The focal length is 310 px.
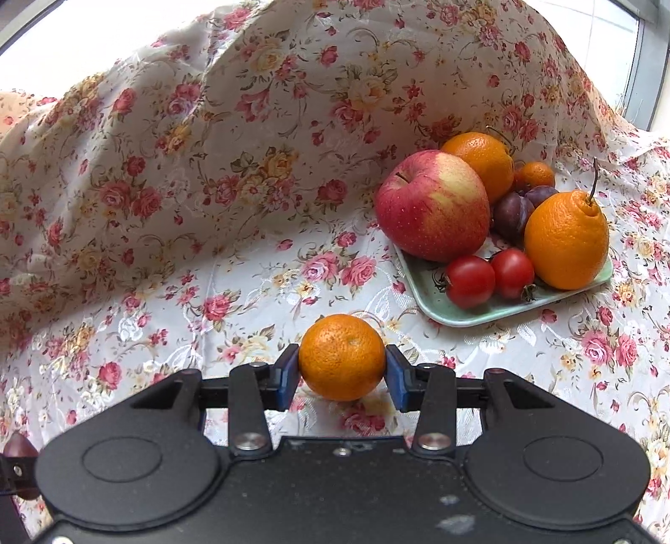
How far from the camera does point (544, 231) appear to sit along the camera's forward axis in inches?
6.82

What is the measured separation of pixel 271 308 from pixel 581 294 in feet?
0.764

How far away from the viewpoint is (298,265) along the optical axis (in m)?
0.235

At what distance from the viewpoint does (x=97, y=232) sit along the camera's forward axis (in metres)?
0.220

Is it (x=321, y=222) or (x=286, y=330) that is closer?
(x=286, y=330)

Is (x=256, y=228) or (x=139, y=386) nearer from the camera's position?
(x=139, y=386)

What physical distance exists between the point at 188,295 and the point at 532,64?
1.275 feet

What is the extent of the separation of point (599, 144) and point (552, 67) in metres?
0.141

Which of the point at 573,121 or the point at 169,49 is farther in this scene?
the point at 573,121

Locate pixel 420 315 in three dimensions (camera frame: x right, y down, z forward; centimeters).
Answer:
(5.5, 2.8, 19.7)

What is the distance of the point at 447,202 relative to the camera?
0.554 feet

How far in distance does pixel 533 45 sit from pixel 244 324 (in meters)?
0.384

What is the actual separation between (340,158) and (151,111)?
15.8 centimetres

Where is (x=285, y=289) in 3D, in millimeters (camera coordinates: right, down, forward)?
(-35, 13, 222)

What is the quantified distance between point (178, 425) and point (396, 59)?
0.848 feet

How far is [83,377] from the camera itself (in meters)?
0.185

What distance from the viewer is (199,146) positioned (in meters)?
0.206

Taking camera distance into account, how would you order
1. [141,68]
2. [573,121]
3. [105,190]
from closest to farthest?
[141,68] < [105,190] < [573,121]

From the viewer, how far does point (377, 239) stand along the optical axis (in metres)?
0.243

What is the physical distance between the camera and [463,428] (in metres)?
0.146

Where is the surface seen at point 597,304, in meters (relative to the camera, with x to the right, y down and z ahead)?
(0.197, 0.024, 0.176)

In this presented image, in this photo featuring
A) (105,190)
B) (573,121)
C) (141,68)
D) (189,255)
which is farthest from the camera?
(573,121)

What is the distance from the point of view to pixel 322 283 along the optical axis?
0.221m
